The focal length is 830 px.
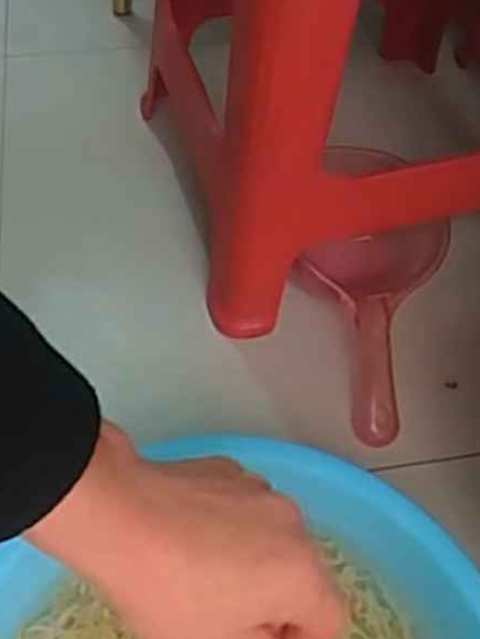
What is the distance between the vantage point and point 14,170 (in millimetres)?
930

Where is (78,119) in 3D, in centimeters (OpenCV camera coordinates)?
(-19.1, -23.5, 95.4)

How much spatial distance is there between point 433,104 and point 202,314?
1.664ft

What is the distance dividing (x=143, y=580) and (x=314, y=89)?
401 mm

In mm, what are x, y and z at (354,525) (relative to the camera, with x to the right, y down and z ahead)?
(75, 133, 560)

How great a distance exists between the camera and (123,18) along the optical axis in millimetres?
1053

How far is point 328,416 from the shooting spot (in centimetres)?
71.7

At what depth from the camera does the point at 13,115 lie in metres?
0.961

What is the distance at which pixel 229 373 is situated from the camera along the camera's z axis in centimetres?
73.7

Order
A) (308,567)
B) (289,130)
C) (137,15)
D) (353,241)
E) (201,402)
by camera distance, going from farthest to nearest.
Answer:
1. (137,15)
2. (353,241)
3. (201,402)
4. (289,130)
5. (308,567)

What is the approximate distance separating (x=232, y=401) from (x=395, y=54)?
53.5cm

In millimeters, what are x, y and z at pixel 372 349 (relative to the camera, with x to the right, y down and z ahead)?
(110, 24, 697)

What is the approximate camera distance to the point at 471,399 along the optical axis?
739 mm

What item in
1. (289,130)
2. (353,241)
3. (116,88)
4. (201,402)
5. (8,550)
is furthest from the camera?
(116,88)

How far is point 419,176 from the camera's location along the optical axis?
0.673 m

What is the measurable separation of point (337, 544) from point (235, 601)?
0.234m

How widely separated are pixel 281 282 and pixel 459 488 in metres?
0.222

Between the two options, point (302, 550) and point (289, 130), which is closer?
point (302, 550)

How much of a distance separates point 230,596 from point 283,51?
0.404m

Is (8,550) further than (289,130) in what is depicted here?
No

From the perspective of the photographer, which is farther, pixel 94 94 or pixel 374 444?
pixel 94 94

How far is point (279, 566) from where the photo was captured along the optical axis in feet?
1.210

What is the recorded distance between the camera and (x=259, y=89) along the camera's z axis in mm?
642
